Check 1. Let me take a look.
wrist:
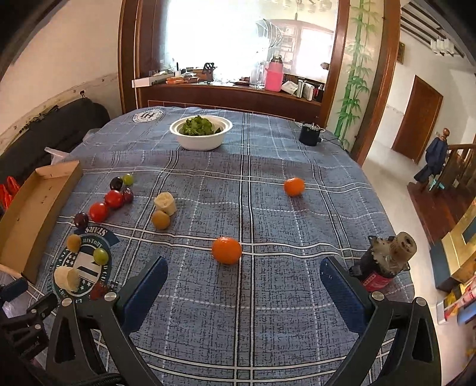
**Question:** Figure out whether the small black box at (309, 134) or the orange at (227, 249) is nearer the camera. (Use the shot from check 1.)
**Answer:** orange

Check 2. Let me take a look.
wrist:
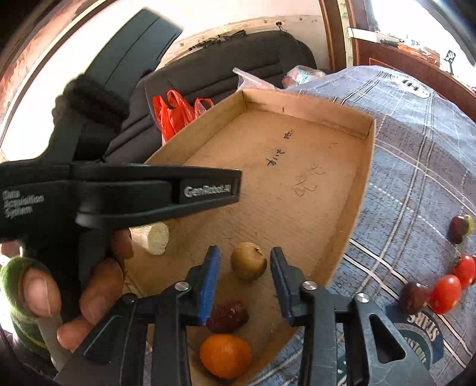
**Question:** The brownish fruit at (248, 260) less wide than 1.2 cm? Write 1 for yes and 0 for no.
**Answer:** 0

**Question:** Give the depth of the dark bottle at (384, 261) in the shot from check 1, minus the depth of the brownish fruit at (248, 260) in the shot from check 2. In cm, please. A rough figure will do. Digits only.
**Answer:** 4

